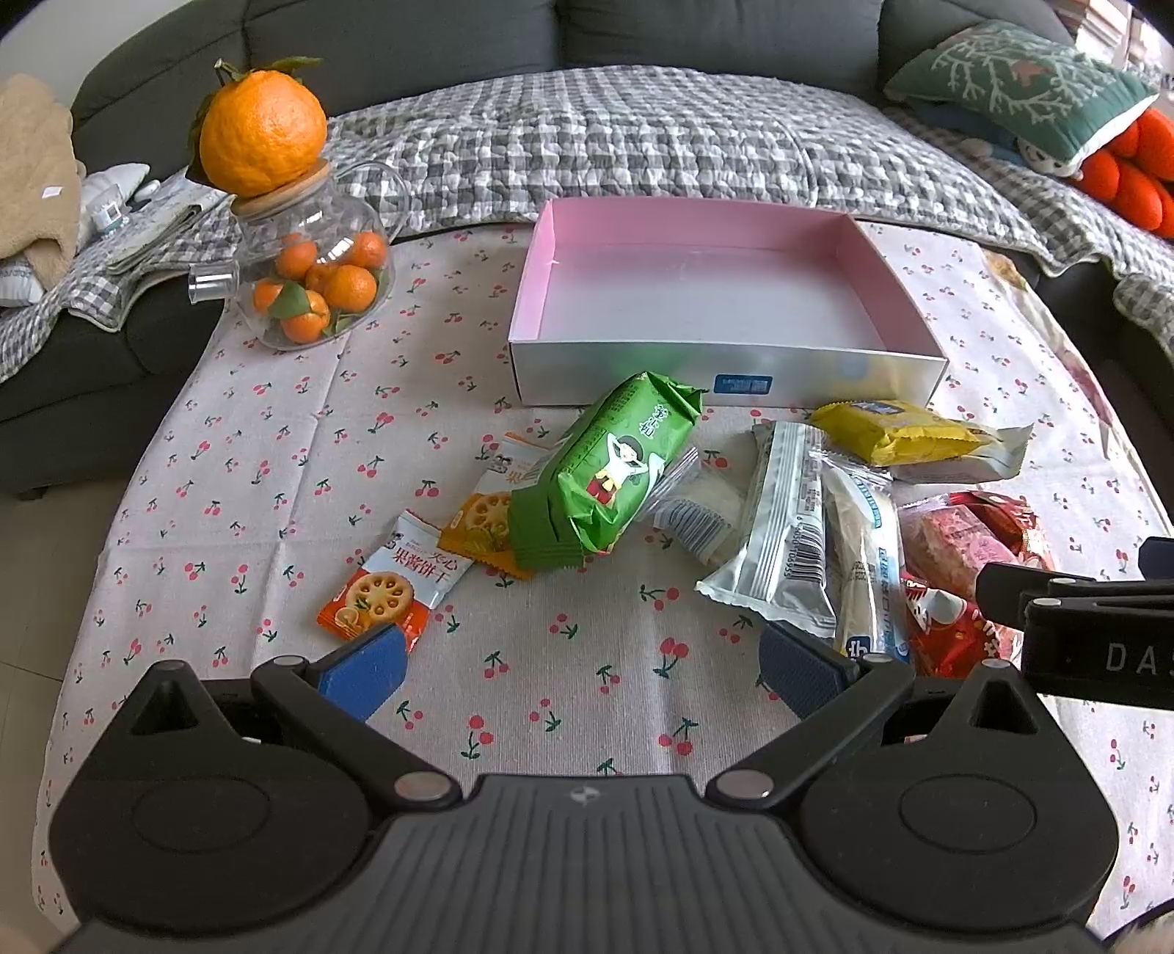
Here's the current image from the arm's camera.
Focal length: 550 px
<question>For someone standing opposite the camera and facing it, is the yellow pack at 882,432 to their right or left of the green pack at 588,492?</question>
<answer>left</answer>
<question>The orange-and-white biscuit packet at 409,574 would linger in the frame longest under a pan in which direction, left or right?</question>
<answer>left</answer>
<question>Which of the image's two halves, right or left, should you print if you want the yellow pack at 882,432 in the print?</question>
<answer>right</answer>
